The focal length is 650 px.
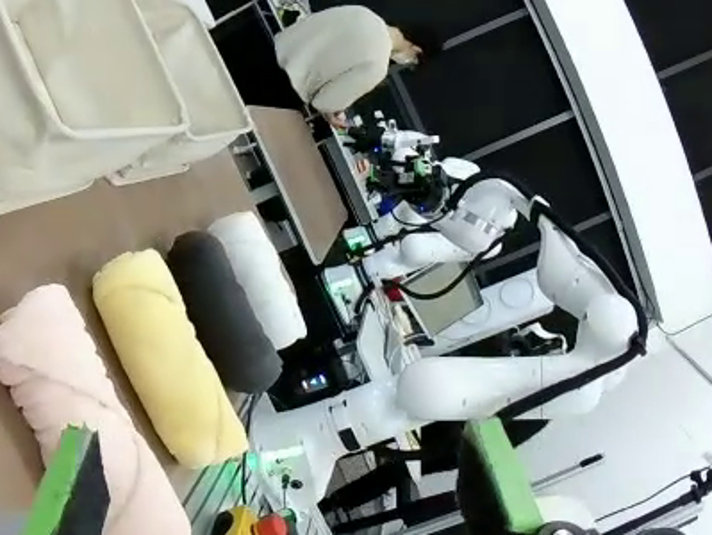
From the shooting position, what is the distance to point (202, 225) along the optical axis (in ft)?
3.070

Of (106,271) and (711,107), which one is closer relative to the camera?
(106,271)

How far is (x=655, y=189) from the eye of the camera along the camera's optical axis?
4.303 metres

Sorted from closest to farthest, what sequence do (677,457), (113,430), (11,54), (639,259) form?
(11,54), (113,430), (677,457), (639,259)

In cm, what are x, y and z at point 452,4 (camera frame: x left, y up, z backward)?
(-71.4, 184.1, -428.5)

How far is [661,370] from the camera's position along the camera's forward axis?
160.45 inches

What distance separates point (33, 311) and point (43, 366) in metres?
0.039

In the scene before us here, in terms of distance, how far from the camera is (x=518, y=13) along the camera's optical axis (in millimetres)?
4241

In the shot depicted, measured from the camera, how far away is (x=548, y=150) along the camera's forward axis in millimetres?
4569

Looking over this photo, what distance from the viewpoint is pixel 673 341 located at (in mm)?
4283

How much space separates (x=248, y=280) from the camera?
0.920m

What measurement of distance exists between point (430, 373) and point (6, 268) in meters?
0.745

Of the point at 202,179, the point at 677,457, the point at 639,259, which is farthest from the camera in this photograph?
the point at 639,259

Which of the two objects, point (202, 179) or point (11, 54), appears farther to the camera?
point (202, 179)

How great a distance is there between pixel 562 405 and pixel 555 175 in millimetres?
3810

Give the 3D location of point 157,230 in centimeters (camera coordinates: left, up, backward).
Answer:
(24.7, 4.6, -78.1)

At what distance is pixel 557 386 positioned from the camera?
1065 millimetres

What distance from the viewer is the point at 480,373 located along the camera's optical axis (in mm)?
1068

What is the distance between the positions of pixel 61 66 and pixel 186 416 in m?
0.394

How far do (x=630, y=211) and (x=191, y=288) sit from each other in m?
4.263

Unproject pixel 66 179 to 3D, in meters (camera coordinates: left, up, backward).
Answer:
(0.240, 0.074, -0.499)

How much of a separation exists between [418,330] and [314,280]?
3.452ft

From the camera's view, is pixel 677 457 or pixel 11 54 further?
pixel 677 457
